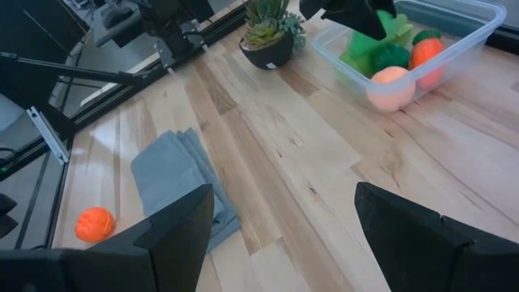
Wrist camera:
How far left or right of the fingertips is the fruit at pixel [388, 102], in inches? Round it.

right: 6

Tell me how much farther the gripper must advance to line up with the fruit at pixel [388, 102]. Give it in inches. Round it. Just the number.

9

